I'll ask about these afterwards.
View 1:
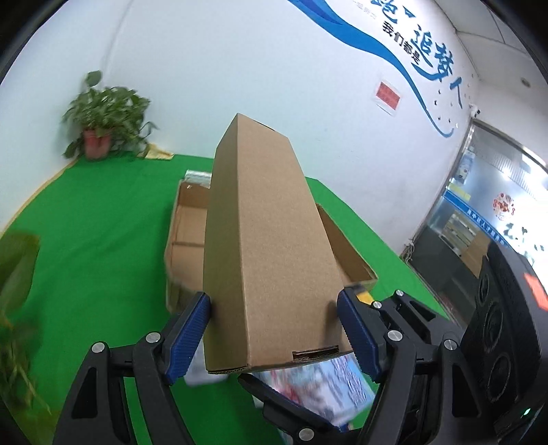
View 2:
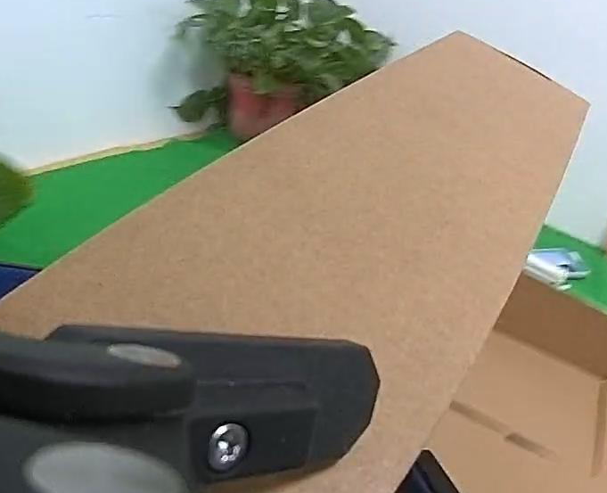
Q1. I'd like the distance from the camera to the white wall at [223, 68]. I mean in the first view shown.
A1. I'd estimate 30.1 in.

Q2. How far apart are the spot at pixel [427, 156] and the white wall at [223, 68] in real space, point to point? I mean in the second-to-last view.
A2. Around 79.8 in, point to point.

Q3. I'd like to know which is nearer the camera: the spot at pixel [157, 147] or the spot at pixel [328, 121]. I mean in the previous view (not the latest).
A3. The spot at pixel [157, 147] is nearer.

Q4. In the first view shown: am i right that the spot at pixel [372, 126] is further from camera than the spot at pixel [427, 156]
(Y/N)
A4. N

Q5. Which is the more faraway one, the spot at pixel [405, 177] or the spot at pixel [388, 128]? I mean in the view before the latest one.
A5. It's the spot at pixel [405, 177].

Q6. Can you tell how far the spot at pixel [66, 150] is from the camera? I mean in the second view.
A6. I'd estimate 32.2 in.

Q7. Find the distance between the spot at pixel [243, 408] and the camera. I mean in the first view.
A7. 10.1 in, roughly.

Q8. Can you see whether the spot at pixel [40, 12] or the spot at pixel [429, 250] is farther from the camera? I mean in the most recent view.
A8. The spot at pixel [40, 12].

